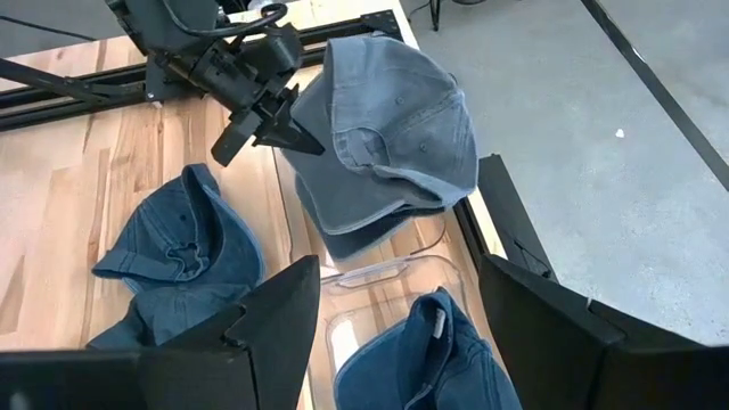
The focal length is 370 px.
Figure out whether the spot at pixel x=393, y=108 or the point at x=92, y=128 is nearer the camera.

the spot at pixel x=393, y=108

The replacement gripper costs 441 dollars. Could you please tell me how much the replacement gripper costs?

441 dollars

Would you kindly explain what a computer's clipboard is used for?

It temporarily holds copied or cut content so that it can be pasted elsewhere.

Camera distance of the blue hat at pixel x=439, y=353?

37.2 cm

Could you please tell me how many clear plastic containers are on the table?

There is one clear plastic container on the table.

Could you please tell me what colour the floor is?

Grey

What is the Euclidean distance between the spot at pixel x=393, y=108 and the blue hat at pixel x=439, y=353?

27.2 cm

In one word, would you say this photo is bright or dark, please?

Bright

